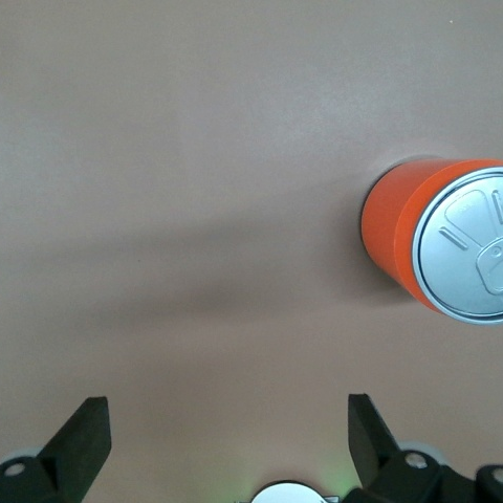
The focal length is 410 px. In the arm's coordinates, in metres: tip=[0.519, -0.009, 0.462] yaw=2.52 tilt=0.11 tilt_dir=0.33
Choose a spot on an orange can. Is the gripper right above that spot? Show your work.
Orange can: pixel (463, 241)
Going straight down, the gripper lands at: (265, 229)
Offset right in the image ~ 0.209 m
Offset up in the image ~ 0.016 m (measured in the arm's xy plane; from this camera angle, the point appears below the landing spot)
Image right, in the arm's axes = (cos(yaw), sin(yaw)) = (cos(2.52), sin(2.52)) = (-0.813, 0.582)
Image up, in the arm's axes = (-sin(yaw), cos(yaw)) = (-0.582, -0.813)
Move = offset right * image right + offset up * image up = 0.209 * (-0.813, 0.582) + 0.016 * (-0.582, -0.813) = (-0.179, 0.109) m
Goal = tip + move = (0.519, -0.009) + (-0.179, 0.109) = (0.340, 0.100) m
Distance to move = sqrt((-0.179)**2 + 0.109**2) = 0.210 m
Lined up (within 0.02 m)? 0.210 >= 0.02, so no
